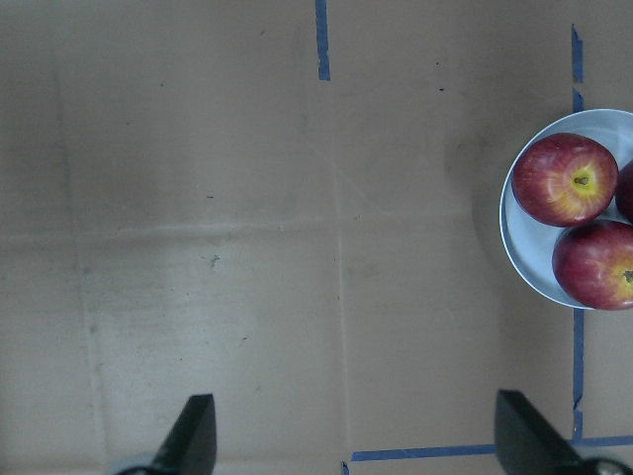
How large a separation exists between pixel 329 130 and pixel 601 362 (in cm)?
35.0

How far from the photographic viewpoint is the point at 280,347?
1.464 ft

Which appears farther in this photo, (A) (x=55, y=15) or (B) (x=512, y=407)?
(A) (x=55, y=15)

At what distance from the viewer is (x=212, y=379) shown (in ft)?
1.47

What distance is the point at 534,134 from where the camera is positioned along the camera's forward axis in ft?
1.40

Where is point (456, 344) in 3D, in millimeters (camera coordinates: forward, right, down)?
(446, 131, 108)

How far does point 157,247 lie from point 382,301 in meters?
0.22

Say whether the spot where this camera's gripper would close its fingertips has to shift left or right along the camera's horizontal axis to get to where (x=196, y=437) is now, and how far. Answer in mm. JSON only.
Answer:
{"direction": "left", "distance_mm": 45}

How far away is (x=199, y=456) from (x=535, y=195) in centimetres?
33.8

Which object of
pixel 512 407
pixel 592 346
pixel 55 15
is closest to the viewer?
pixel 512 407

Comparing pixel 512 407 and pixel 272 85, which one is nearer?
pixel 512 407

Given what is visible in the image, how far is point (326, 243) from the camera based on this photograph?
0.44m

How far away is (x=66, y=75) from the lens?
42.2 cm

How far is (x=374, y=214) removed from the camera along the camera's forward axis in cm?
43.4

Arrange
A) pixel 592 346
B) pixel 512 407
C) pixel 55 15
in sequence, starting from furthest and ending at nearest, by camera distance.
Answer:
1. pixel 592 346
2. pixel 55 15
3. pixel 512 407

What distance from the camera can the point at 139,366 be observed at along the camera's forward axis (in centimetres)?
44.8

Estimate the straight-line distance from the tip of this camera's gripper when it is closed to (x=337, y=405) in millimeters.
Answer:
312

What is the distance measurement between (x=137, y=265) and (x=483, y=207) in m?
0.33

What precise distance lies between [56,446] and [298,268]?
0.30m

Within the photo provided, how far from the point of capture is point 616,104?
42.5 cm

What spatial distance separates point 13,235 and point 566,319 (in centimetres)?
54.0

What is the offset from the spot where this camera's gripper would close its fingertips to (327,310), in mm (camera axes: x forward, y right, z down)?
(283, -6, 13)

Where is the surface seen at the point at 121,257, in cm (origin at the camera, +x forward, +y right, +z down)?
(43.8, -19.3, 2.2)

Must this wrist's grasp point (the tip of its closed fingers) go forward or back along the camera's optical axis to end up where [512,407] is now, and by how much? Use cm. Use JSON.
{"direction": "back", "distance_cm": 2.7}

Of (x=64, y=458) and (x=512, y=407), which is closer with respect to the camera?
(x=512, y=407)

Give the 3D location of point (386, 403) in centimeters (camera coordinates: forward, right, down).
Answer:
(45.2, 6.3, 16.7)

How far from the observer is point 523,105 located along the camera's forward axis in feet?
1.39
